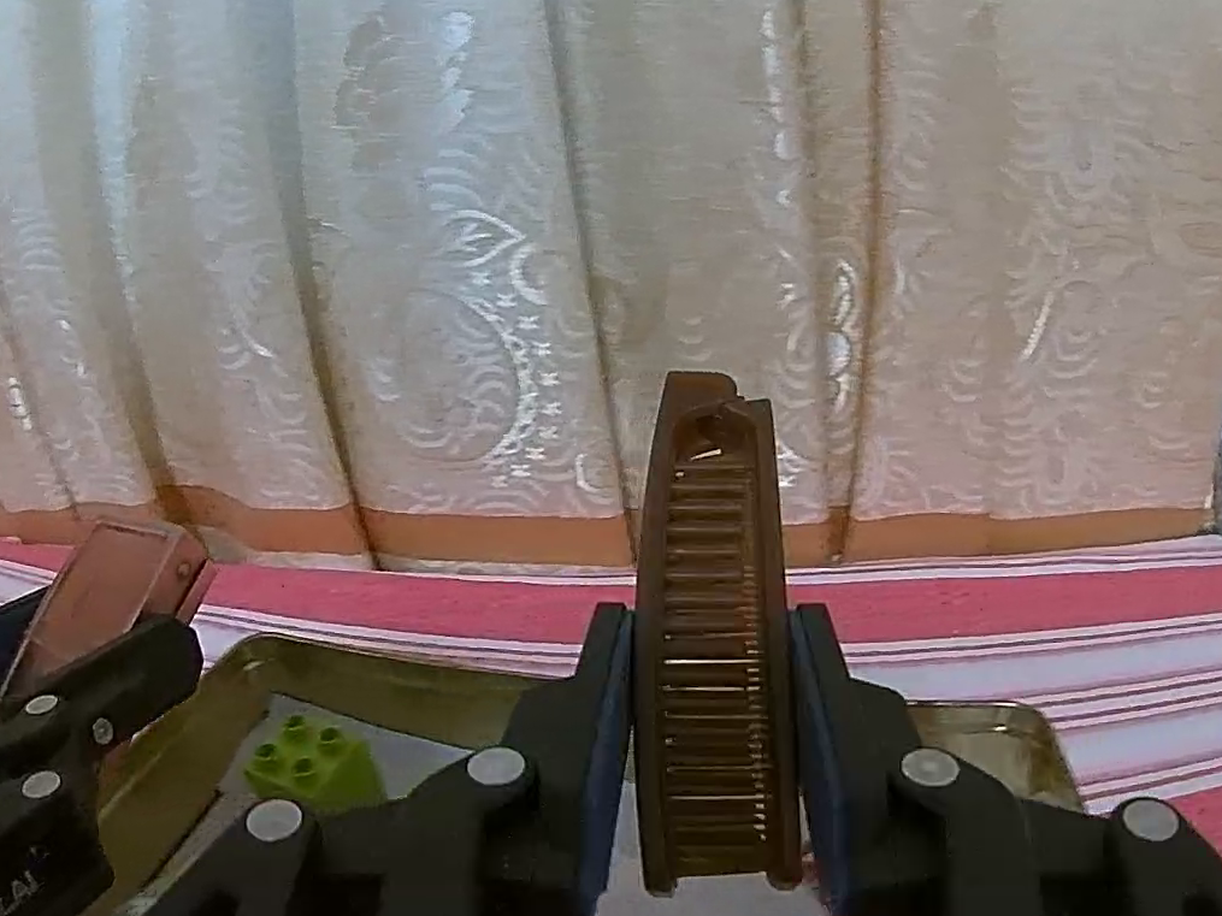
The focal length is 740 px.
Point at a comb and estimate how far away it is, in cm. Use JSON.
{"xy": [712, 613], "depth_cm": 11.7}
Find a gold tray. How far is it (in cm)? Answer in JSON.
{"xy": [164, 781], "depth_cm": 18.2}
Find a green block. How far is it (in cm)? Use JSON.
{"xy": [311, 764], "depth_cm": 18.9}
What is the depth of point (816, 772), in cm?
8.6
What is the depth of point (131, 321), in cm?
37.0
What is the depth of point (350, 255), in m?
0.342
